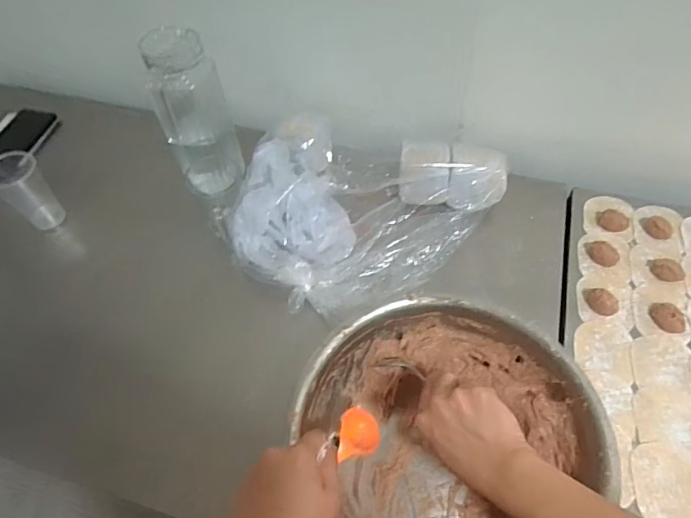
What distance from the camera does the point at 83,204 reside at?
997 mm

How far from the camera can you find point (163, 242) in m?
1.130

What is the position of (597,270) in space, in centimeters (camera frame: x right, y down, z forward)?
(35.3, 1.6, 63.1)

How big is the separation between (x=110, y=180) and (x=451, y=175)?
776mm

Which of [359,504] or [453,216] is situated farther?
[453,216]

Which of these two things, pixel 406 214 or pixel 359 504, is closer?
pixel 359 504

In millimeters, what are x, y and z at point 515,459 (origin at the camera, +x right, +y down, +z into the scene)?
(130, 153, 346)

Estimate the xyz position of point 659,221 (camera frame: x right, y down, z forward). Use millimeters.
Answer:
(448, -53, 639)

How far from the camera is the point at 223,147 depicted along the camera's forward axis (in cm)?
71.3

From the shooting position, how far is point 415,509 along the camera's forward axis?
1.581ft

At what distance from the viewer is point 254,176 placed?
2.115 ft

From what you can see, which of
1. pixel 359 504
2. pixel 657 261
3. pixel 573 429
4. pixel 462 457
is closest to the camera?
pixel 462 457

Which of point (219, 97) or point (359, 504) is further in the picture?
point (219, 97)

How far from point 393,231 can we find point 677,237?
417mm

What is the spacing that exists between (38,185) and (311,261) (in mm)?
438

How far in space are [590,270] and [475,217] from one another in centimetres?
17.5

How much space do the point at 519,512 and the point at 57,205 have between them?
0.764 metres

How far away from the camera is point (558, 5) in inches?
39.84

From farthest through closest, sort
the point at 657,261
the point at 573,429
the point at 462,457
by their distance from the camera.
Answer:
the point at 657,261 → the point at 573,429 → the point at 462,457

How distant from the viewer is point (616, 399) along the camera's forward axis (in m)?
0.532

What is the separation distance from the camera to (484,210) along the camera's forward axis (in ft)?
2.147

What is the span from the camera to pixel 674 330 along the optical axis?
567mm

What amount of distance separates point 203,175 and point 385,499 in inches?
20.17
